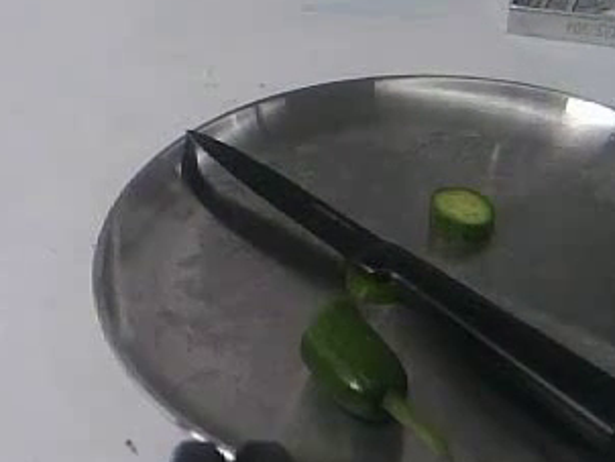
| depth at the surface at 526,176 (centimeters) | 44 |
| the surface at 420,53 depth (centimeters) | 55 |
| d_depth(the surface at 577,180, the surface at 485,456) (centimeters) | 13 |
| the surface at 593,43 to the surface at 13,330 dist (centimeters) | 35 |
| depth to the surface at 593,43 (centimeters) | 56 |
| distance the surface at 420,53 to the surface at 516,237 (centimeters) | 18 |
